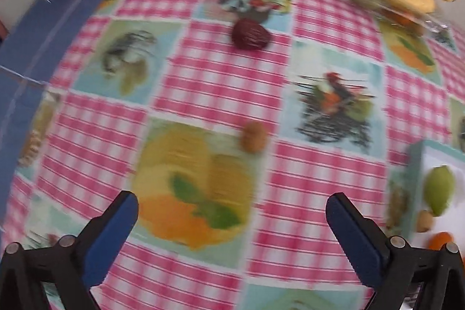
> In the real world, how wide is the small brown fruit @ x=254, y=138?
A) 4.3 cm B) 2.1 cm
B
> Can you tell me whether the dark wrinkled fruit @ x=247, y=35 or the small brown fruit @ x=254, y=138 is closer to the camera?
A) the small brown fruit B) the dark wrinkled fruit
A
